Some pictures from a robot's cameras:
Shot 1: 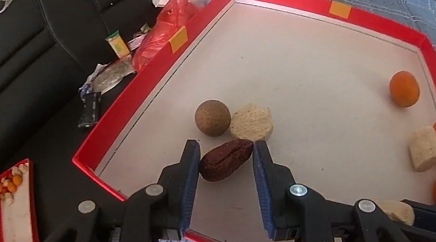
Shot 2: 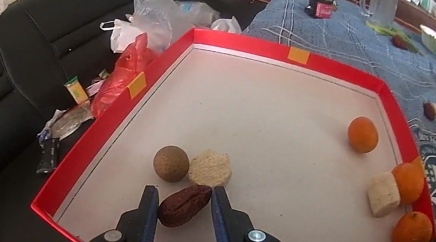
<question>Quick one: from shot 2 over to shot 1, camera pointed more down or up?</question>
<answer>down</answer>
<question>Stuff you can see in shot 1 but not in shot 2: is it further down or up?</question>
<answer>down</answer>
